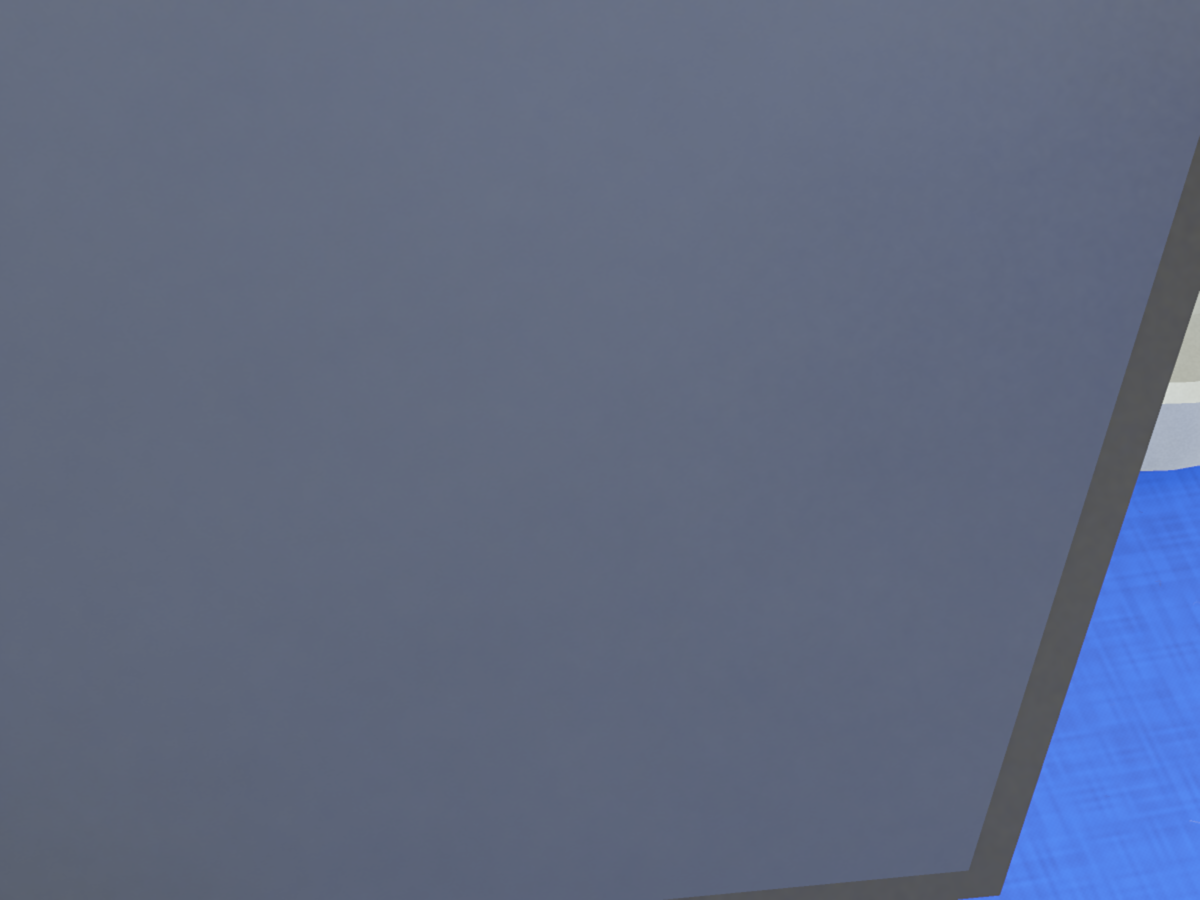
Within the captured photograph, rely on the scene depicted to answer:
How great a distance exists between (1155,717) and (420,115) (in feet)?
1.342

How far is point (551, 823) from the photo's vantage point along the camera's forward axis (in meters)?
0.592

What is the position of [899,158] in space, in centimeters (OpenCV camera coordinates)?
(4.6, -4.5, 47.9)

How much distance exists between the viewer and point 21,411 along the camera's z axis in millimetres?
485

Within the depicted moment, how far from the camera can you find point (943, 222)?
19.33 inches

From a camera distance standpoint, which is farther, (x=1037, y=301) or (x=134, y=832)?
(x=134, y=832)

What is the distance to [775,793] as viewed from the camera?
59.8cm

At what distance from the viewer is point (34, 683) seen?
53.4 centimetres

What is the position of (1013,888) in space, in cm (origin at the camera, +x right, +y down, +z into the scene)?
(10.2, 10.8, 76.5)

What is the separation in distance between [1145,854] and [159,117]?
41.4cm

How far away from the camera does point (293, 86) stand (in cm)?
44.6

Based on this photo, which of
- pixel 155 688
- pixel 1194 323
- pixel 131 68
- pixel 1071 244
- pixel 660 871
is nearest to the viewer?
pixel 131 68

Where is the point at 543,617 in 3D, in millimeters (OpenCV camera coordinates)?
(-10, 29, 546)

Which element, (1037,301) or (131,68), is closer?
(131,68)

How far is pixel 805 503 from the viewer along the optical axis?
0.536m

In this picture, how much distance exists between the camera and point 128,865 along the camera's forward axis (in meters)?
0.577

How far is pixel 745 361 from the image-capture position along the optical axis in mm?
506

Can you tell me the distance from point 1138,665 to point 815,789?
24.2 cm

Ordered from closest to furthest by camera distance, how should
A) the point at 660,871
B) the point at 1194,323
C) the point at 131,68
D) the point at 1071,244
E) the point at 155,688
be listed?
the point at 131,68 → the point at 1071,244 → the point at 155,688 → the point at 660,871 → the point at 1194,323

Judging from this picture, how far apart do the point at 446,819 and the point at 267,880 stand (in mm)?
36

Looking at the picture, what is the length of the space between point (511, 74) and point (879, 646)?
0.530 ft

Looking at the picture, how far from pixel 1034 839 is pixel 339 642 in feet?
0.947

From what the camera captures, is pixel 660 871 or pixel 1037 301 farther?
pixel 660 871
